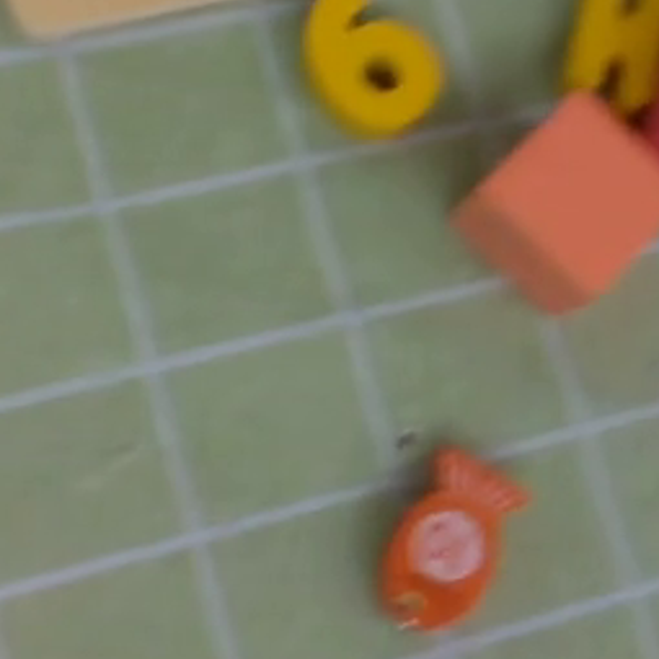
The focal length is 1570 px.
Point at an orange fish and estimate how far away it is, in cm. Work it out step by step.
Position in the image: (448, 541)
Edges: (409, 626), (488, 466)
Span in pixels = √((488 − 409)² + (626 − 466)²) = 178 px
True span ≈ 4.1 cm
Depth = focal length × true span / span in pixels = 1570 × 4.1 / 178 = 36.2 cm
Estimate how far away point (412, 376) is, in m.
0.38
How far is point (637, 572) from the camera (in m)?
0.38
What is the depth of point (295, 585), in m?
0.36
